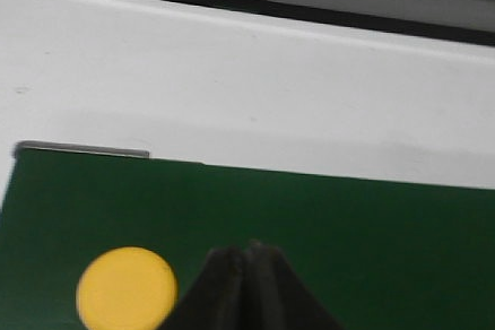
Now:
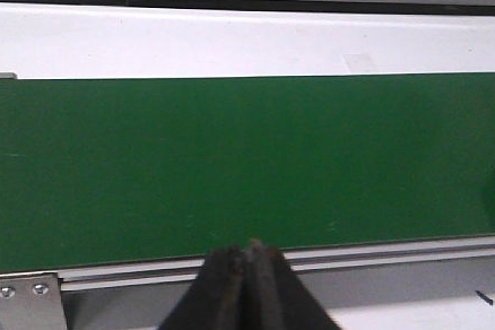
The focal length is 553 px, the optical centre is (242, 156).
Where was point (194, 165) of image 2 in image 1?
[333, 313]
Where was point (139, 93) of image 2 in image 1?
[280, 196]
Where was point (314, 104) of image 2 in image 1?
[475, 237]
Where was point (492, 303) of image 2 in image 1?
out of view
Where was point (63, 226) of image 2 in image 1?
out of view
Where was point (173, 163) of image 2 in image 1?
hidden
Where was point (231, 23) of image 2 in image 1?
[375, 52]
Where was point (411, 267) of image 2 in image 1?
out of view
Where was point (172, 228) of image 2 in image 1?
out of view
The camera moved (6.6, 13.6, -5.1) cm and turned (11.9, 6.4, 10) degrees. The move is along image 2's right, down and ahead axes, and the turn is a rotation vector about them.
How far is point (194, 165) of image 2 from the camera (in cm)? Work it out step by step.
In image 1: (333, 313)
Lens distortion: small
Corrected for the turn = (333, 313) rotated by (-11.9, -6.4, -10) degrees = (313, 428)
Disparity in y = 428 - 165 = 263 px
Pixels from centre = 428 - 156 = 272 px
Depth = (focal length * move down - pixels from centre * move ahead) / disparity = (553 * 13.6 - 272 * (-5.1)) / 263 = (7520.8 - (-1387.2)) / 263 = 8908 / 263 = 33.9 cm
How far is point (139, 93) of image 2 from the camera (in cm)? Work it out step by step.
In image 1: (280, 196)
Lens distortion: small
Corrected for the turn = (280, 196) rotated by (-11.9, -6.4, -10) degrees = (235, 312)
Disparity in y = 312 - 93 = 219 px
Pixels from centre = 312 - 156 = 156 px
Depth = (focal length * move down - pixels from centre * move ahead) / disparity = (553 * 13.6 - 156 * (-5.1)) / 219 = (7520.8 - (-795.6)) / 219 = 8316.4 / 219 = 38.0 cm
